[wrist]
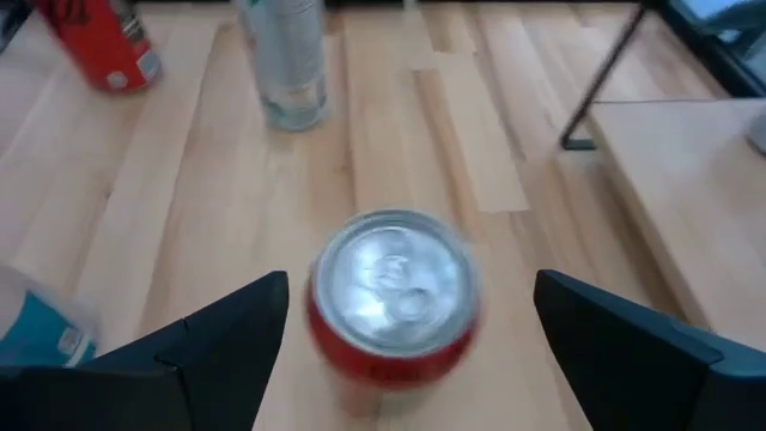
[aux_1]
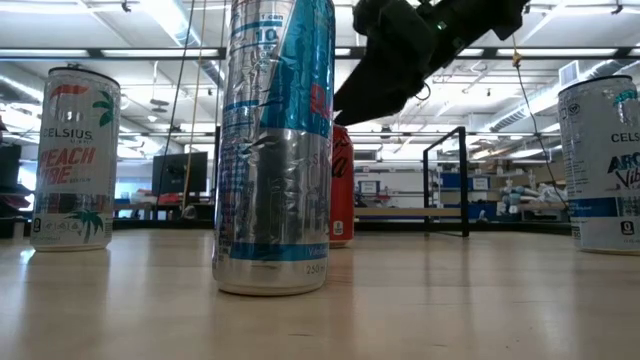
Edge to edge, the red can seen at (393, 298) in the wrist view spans 59 mm.
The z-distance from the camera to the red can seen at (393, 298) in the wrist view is 127 mm.
